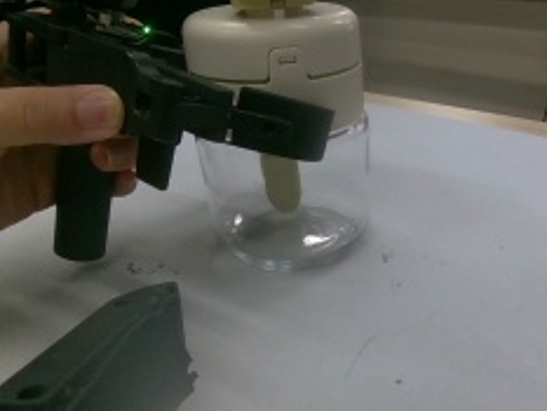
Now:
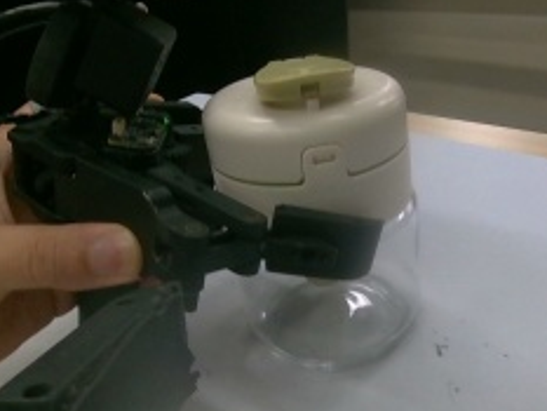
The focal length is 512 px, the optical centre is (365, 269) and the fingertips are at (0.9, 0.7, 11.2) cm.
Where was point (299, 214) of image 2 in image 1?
[262, 94]
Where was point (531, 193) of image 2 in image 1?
[478, 150]
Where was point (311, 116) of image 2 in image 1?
[277, 23]
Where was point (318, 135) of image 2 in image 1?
[283, 38]
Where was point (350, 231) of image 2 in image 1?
[306, 113]
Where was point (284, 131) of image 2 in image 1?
[254, 34]
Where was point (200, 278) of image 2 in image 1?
[176, 135]
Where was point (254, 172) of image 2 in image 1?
[226, 70]
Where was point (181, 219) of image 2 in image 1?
[160, 76]
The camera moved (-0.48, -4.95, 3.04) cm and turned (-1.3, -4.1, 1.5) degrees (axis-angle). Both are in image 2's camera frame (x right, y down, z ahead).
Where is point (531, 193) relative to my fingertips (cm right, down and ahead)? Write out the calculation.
Match in image 1: (478, 150)
Lens distortion: small
With the camera's turn undone = (478, 150) rotated by (1.3, 4.1, -1.5) degrees = (514, 132)
Shift in y = 132 - 193 = -61 px
Pixels from centre = 132 - 269 = -137 px
Depth = (focal length · move down - pixels from centre · move ahead) / shift = (512 · (-4.95) - (-137) · 3.04) / (-61) = (-2534.4 - (-416.48)) / (-61) = -2117.92 / (-61) = 34.7 cm
Right of the camera = (x - centre x) · depth / focal length = (531 - 365) · 34.7 / 512 = 11.3 cm
Down from the camera = (y - centre y) · depth / focal length = (193 - 269) · 34.7 / 512 = -5.2 cm
From the fingertips = (right, down, depth) - fingertips = (11.3, -5.2, 34.7) - (0.9, 0.7, 11.2) = (10.4, -5.9, 23.5) cm
Between the fingers? no
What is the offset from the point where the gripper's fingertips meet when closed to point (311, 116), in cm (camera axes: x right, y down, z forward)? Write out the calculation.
Match in image 1: (277, 23)
Lens distortion: small
With the camera's turn undone = (277, 23) rotated by (1.3, 4.1, -1.5) degrees = (307, 13)
Shift in y = 13 - 116 = -103 px
Pixels from centre = 13 - 269 = -256 px
Depth = (focal length · move down - pixels from centre · move ahead) / shift = (512 · (-4.95) - (-256) · 3.04) / (-103) = (-2534.4 - (-778.24)) / (-103) = -1756.16 / (-103) = 17.1 cm
Right of the camera = (x - centre x) · depth / focal length = (311 - 365) · 17.1 / 512 = -1.8 cm
Down from the camera = (y - centre y) · depth / focal length = (116 - 269) · 17.1 / 512 = -5.1 cm
From the fingertips = (right, down, depth) - fingertips = (-1.8, -5.1, 17.1) - (0.9, 0.7, 11.2) = (-2.7, -5.8, 5.9) cm
Between the fingers? no
